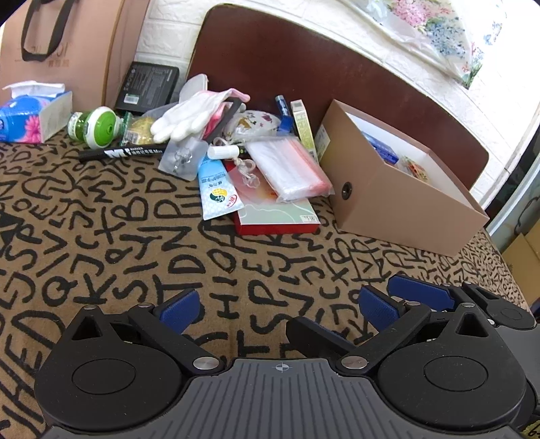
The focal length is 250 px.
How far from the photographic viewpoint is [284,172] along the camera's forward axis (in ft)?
1.01

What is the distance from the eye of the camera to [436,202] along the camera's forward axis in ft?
1.04

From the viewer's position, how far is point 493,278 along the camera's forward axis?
0.47 meters

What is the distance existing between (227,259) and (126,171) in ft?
0.59

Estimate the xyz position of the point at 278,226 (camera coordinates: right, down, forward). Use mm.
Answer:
(-2, -3, 286)

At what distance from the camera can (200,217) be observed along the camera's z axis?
26.8 centimetres

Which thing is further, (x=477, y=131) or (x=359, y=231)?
(x=477, y=131)

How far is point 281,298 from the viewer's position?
9.02 inches

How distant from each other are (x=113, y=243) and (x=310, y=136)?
33.4 cm

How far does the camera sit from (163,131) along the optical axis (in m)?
0.29

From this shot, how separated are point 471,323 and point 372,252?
0.27 meters

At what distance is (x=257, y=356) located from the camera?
17.7 cm

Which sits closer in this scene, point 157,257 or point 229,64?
point 157,257

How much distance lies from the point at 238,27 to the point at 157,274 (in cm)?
44.0

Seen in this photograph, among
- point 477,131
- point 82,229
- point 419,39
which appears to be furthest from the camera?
point 477,131

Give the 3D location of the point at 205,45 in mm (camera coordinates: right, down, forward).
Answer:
(-139, -346, 364)

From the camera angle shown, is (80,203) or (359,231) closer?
(80,203)

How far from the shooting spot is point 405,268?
34.3 cm

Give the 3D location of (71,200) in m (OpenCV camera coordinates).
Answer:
(-0.226, -0.031, 0.201)

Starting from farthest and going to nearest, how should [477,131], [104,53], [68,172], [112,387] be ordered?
1. [477,131]
2. [104,53]
3. [68,172]
4. [112,387]

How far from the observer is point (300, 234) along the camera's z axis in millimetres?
308

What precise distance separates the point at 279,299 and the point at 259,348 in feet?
0.18

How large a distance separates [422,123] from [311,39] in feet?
1.09
